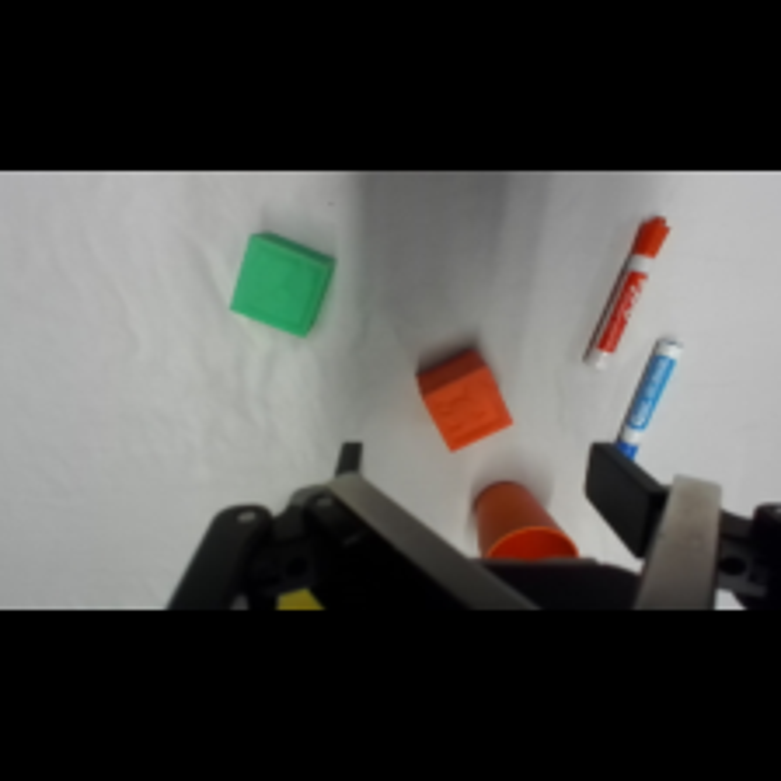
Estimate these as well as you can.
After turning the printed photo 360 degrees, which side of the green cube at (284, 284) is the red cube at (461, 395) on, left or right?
Right
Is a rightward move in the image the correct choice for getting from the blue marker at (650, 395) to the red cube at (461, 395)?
No
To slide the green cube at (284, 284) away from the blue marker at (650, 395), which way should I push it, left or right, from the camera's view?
Left
